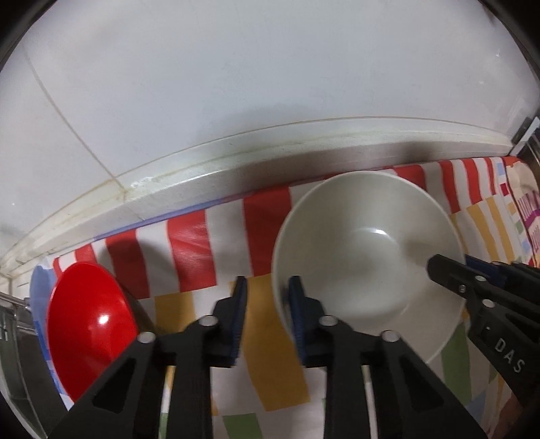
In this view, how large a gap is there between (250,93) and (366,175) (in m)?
0.091

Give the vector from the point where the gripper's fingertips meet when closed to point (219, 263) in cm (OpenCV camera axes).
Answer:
(-3.6, -0.9, 2.2)

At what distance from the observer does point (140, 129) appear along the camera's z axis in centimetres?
10.5

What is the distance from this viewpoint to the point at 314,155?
0.152m

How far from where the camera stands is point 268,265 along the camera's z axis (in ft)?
0.500

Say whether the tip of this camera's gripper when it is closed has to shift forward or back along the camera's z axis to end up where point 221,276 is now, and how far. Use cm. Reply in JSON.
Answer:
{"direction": "forward", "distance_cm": 2.1}

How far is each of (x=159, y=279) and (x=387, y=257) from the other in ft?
0.593

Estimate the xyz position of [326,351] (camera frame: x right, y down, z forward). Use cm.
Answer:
(2.2, 4.6, 6.6)

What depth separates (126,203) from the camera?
0.472ft

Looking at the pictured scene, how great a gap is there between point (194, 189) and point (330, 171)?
112 mm

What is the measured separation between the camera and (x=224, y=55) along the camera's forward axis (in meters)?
0.079

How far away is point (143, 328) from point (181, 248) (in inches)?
2.84

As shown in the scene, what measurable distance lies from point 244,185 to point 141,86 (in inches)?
4.19

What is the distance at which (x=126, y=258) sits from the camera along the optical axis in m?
0.151

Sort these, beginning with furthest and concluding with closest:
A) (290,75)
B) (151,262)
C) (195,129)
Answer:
(151,262)
(195,129)
(290,75)

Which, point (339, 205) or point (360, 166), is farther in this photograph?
point (360, 166)

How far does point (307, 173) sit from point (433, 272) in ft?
0.402

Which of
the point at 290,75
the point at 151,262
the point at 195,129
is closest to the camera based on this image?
the point at 290,75

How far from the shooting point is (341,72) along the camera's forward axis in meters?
0.099

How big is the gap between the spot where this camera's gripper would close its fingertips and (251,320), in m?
0.033

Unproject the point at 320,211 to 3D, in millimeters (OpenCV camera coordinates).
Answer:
(33, -12, 128)

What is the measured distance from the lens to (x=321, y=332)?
73mm

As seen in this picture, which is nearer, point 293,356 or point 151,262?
point 293,356

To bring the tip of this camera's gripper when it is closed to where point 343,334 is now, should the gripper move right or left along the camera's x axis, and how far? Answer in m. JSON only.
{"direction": "right", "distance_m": 0.029}

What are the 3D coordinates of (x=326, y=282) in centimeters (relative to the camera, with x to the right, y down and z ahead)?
(4.0, 3.6, 13.5)

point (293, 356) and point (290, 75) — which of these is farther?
point (293, 356)

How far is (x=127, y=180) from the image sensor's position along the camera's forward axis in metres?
0.139
